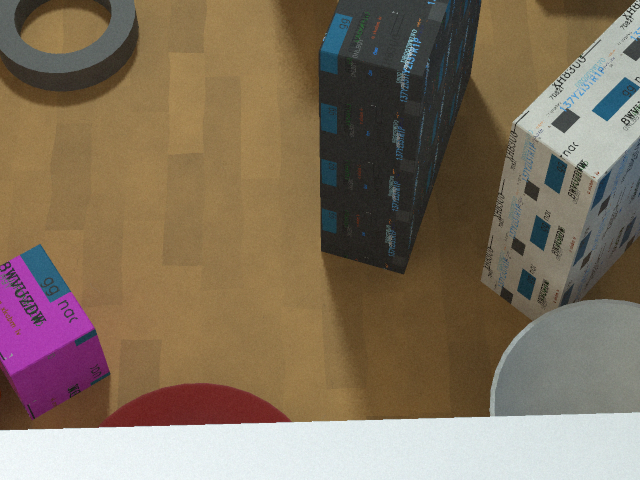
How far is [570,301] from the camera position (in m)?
0.962

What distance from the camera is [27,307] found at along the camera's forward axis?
0.906 m

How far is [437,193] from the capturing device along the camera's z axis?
3.390 ft

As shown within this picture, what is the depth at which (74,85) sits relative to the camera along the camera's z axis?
1076 millimetres

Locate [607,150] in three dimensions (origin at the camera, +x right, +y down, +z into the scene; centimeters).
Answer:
(16.7, -5.2, 81.0)

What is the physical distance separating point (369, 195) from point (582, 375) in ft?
0.629

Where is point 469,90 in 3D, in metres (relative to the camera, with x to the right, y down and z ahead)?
(0.116, -0.116, 1.079)

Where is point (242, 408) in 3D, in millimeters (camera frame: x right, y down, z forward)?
(-52, 113, 932)

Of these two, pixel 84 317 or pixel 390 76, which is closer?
pixel 390 76

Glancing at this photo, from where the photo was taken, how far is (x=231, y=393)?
3.063ft

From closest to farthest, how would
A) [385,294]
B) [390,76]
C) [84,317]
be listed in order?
[390,76] < [84,317] < [385,294]

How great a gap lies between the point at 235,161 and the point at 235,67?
0.087 m

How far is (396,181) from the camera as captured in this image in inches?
35.24

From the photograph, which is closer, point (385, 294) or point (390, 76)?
point (390, 76)

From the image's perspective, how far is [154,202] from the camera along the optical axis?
3.382 ft

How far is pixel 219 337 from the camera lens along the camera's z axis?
976mm

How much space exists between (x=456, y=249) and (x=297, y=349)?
5.49 inches

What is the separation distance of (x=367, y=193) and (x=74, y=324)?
0.209 metres

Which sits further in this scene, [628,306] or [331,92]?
[628,306]

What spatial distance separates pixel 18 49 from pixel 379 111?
36.4 centimetres

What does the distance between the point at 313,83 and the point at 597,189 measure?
332 mm

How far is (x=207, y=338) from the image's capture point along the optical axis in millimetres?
976

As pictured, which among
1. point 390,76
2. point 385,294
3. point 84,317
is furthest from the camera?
point 385,294
